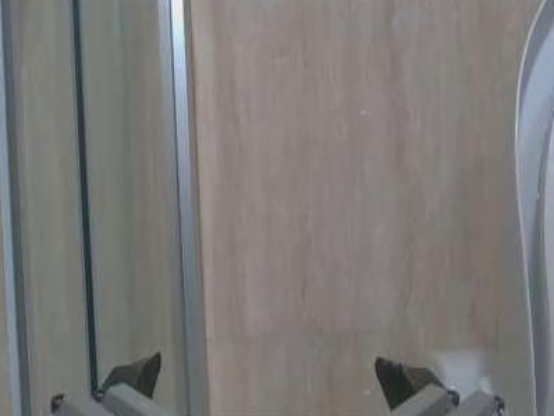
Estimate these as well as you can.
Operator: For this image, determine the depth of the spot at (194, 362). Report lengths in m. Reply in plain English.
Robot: The camera sees the spot at (194, 362) at a depth of 0.792 m.
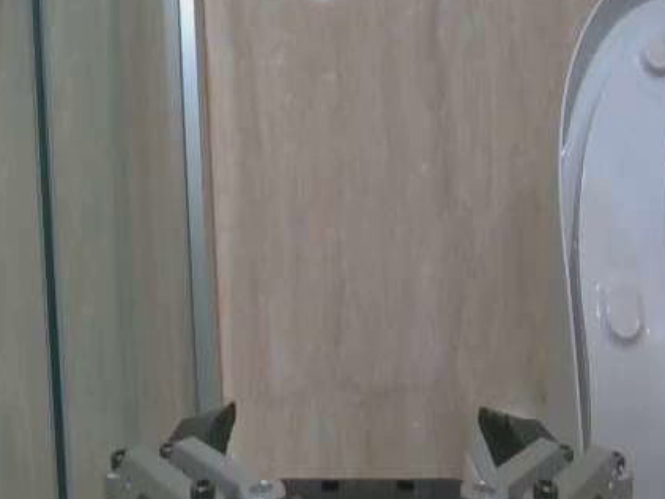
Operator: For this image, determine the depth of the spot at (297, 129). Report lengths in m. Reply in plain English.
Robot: The camera sees the spot at (297, 129) at a depth of 0.797 m.
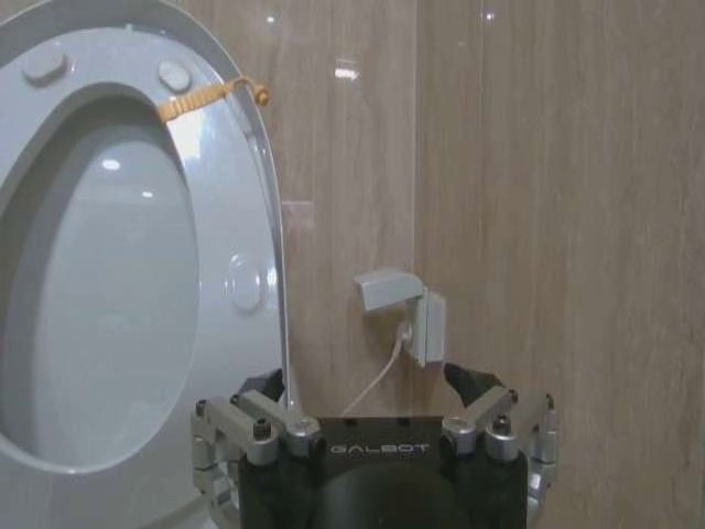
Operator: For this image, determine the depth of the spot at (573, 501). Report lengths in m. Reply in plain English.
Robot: The camera sees the spot at (573, 501) at a depth of 0.372 m.
